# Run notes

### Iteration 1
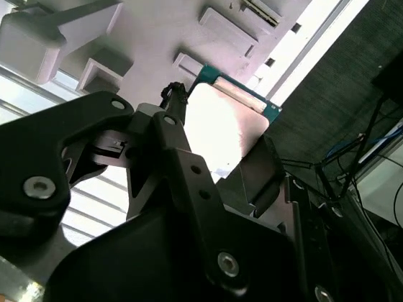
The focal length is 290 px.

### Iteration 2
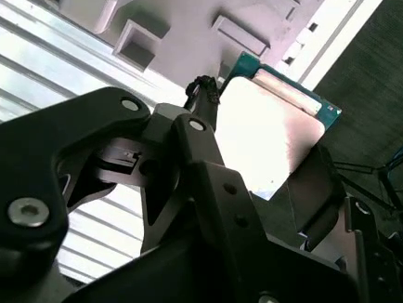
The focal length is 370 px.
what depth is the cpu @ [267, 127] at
approximately 5.7 inches

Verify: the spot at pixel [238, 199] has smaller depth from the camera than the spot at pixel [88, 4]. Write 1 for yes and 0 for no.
1

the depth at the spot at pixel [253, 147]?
approximately 5.9 inches

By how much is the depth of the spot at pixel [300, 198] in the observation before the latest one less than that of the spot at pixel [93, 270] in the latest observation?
18.3 inches

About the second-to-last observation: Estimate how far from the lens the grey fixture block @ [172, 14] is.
approximately 10.2 inches

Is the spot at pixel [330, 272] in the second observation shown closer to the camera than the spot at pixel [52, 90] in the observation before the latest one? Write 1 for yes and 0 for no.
1

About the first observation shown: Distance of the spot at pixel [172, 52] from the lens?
approximately 11.0 inches

